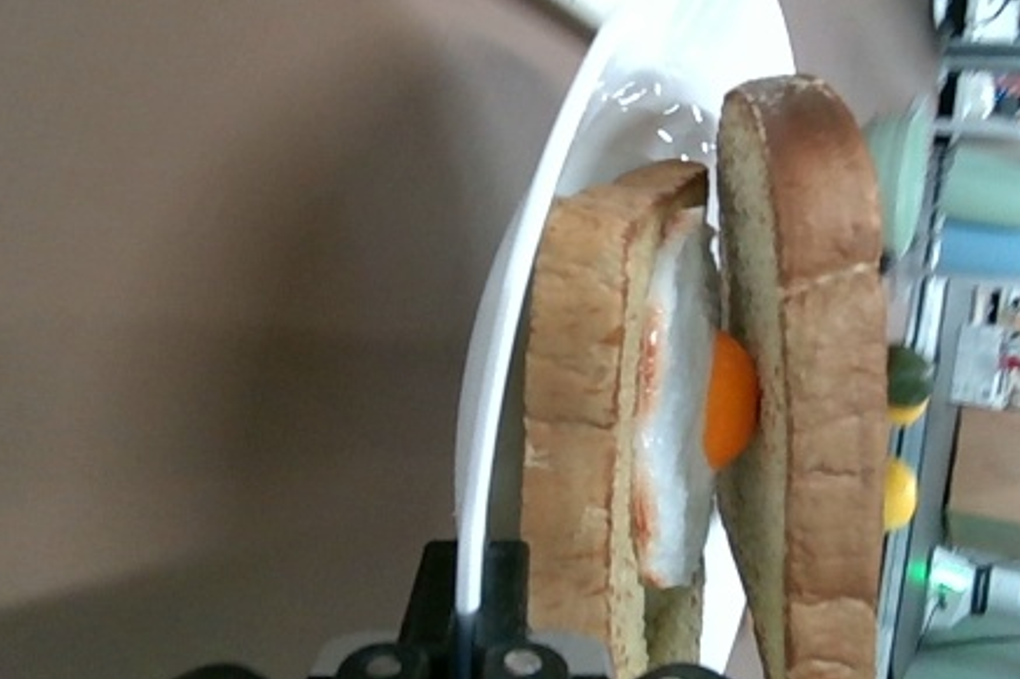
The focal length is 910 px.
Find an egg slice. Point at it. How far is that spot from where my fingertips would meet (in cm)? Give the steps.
Where the fingertips would meet: pixel (473, 594), depth ≈ 16.4 cm
Egg slice: pixel (671, 470), depth ≈ 18.6 cm
Ahead = object depth - fingertip depth = 18.6 - 16.4 = 2.2 cm
Right of the fingertips ≈ 3.9 cm
Down from the fingertips ≈ -1.8 cm
Total distance = √(ahead² + right² + down²) = √(2.2² + 3.9² + (-1.8)²) = 4.8 cm
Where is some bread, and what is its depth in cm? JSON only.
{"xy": [799, 206], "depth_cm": 16.9}
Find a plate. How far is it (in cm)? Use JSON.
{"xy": [696, 31], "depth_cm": 22.4}
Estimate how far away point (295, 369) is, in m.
0.22
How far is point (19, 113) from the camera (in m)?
0.15
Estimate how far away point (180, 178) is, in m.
0.18
